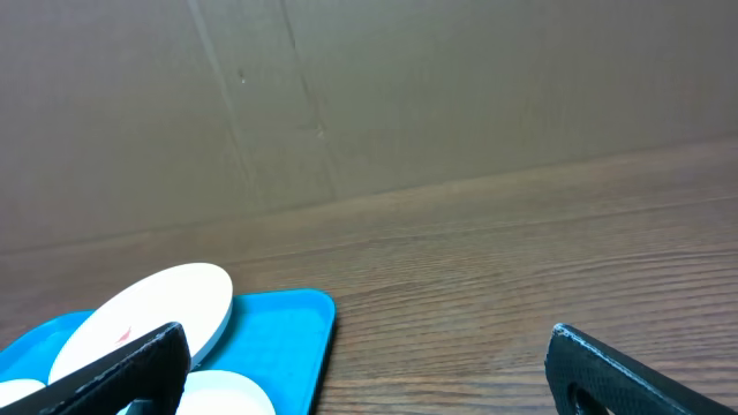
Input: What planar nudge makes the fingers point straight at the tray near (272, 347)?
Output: 3.6 inches to the left; 8.0 inches down
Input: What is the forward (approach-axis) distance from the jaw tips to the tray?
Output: about 7.8 inches
